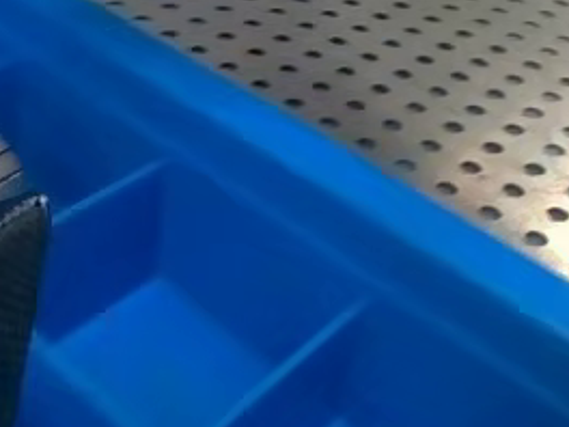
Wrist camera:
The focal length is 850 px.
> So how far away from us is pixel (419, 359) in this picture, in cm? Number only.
16.8
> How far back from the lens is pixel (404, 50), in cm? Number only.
31.5
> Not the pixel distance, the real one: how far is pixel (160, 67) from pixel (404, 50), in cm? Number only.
14.5
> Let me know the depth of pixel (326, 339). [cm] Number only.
16.6
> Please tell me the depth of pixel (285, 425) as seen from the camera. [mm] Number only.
167
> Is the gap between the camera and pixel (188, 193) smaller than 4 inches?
no
